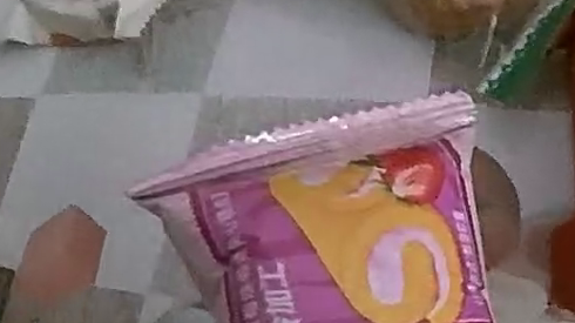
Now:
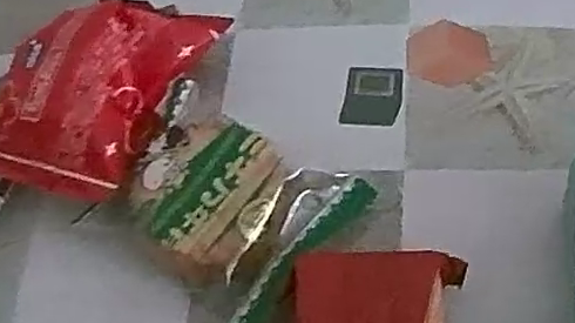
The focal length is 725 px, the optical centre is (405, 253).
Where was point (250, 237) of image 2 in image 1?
out of view
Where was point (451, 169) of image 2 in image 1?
out of view
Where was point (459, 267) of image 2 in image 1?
out of view
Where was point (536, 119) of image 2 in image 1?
out of view
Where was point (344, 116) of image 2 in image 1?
out of view
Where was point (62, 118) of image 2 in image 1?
out of view
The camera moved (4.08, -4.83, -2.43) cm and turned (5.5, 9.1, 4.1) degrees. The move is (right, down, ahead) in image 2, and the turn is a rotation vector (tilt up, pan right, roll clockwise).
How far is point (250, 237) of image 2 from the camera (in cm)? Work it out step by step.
In image 1: out of view, so can't triangulate
Depth by eye ≈ 20.6 cm
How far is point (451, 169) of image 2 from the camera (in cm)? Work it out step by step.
In image 1: out of view, so can't triangulate
Depth by eye ≈ 23.2 cm
